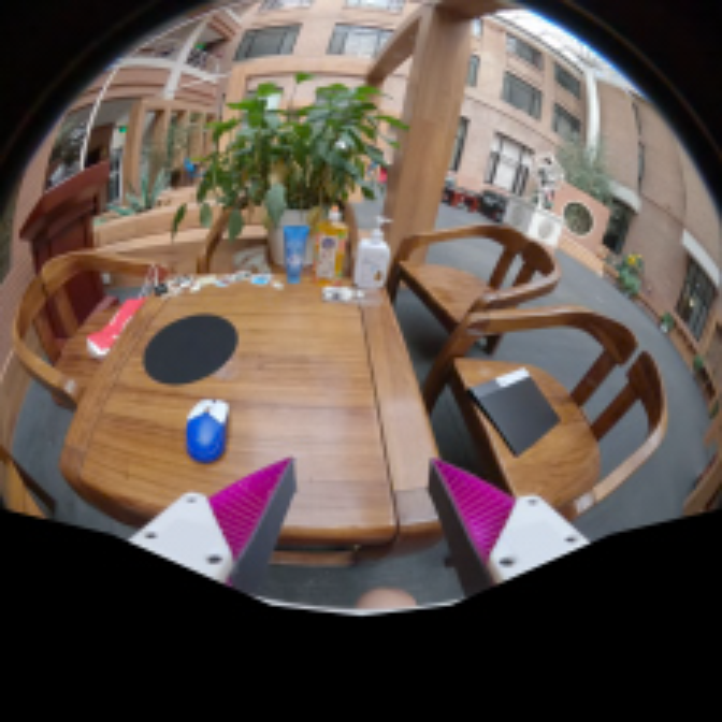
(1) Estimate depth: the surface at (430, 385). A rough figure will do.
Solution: The depth is 98 centimeters.
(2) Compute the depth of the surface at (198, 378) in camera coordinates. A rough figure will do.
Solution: Roughly 44 centimeters.
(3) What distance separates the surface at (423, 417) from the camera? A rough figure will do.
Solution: Around 46 centimeters.
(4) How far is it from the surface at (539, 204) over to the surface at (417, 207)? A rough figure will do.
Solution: Looks like 509 centimeters.
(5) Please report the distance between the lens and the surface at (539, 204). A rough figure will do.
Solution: It's 442 centimeters away.
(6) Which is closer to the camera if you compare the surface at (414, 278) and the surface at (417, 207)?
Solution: The surface at (414, 278) is in front.
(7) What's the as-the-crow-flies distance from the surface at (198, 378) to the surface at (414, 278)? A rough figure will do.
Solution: I get 109 centimeters.
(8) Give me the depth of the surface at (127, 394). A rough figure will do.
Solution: Roughly 37 centimeters from the viewpoint.
